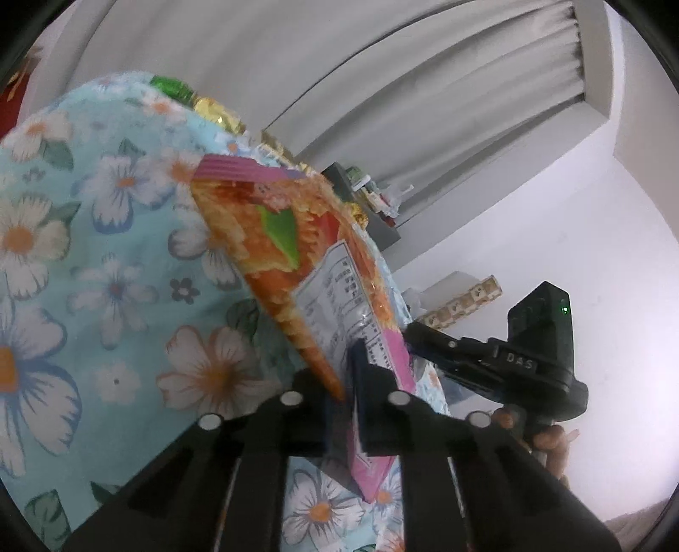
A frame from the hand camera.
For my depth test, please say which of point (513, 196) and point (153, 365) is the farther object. Point (513, 196)
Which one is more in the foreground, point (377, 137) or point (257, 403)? Point (257, 403)
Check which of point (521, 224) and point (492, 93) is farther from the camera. Point (521, 224)
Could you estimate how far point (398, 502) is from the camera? 15.4 centimetres
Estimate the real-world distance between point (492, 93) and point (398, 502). 177.8 centimetres
